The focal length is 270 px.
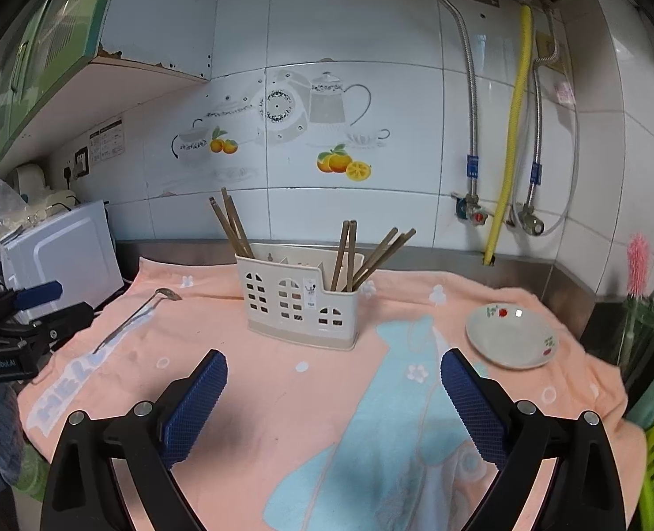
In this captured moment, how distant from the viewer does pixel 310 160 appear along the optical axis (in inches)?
18.90

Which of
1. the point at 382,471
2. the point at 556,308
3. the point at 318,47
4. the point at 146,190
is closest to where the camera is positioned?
the point at 382,471

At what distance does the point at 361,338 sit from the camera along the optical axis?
0.447 meters

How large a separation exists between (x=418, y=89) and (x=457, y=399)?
493mm

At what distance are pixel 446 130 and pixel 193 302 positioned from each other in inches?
24.05

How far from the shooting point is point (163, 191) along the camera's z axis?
544 mm

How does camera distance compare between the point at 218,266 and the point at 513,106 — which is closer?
the point at 513,106

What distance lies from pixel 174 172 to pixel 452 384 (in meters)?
0.637

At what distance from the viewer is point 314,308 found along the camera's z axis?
0.397 m

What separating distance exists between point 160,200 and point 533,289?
2.926 ft

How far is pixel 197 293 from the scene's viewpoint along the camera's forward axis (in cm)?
55.2

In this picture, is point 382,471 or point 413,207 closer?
point 382,471

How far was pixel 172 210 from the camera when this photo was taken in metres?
0.560

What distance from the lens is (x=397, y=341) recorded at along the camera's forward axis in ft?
1.430

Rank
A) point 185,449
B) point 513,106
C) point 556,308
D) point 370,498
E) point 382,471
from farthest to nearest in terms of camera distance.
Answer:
point 556,308 > point 513,106 > point 382,471 > point 370,498 > point 185,449

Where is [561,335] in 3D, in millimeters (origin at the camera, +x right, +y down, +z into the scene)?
(416, 120, 335)

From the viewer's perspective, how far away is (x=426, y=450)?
0.244m

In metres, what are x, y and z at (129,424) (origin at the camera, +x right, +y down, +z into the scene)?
(-0.059, 0.046, 0.054)

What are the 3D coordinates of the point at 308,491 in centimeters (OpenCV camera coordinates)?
(-2.1, 23.2, 20.7)

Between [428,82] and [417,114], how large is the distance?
0.230ft

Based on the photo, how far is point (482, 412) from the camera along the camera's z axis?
0.069 metres

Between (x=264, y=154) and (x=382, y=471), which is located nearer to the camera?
(x=382, y=471)

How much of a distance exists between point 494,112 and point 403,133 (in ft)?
0.635
